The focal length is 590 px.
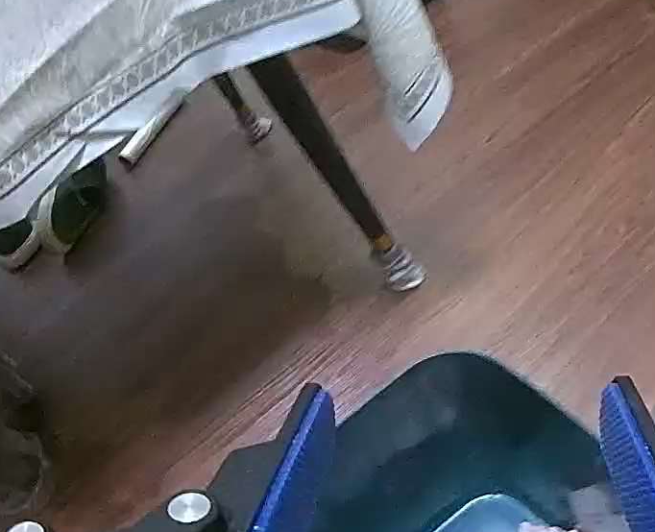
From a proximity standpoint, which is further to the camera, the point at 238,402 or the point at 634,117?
the point at 634,117

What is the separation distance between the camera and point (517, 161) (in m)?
0.925

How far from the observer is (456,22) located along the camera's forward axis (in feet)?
4.266

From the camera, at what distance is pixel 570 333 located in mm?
699

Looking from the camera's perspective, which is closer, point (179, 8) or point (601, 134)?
point (179, 8)

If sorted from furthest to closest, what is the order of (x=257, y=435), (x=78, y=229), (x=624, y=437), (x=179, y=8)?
(x=78, y=229) → (x=257, y=435) → (x=179, y=8) → (x=624, y=437)

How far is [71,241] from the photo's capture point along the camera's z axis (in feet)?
3.811

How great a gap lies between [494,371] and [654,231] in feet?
1.651

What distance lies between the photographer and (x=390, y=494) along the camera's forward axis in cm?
53.2

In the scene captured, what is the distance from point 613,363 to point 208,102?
110.2cm

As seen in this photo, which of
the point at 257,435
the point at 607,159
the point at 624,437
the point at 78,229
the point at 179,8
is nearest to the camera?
the point at 624,437

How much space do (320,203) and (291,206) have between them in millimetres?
54

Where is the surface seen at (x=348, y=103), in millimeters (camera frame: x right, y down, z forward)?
(36, -333, 1187)

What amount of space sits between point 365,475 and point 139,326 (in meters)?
0.597

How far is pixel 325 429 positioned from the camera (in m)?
0.116

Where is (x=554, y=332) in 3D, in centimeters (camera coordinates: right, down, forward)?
(28.6, 8.8, 70.8)

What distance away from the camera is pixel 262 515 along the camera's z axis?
0.084m

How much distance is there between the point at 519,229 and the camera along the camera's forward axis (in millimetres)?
834

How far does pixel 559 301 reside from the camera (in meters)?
0.735

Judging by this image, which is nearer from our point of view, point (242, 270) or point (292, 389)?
point (292, 389)

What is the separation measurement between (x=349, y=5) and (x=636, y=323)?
0.526 metres

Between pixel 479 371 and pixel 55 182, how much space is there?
35.4cm

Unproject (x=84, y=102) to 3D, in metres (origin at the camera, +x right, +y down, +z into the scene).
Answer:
(-0.190, -0.118, 0.412)
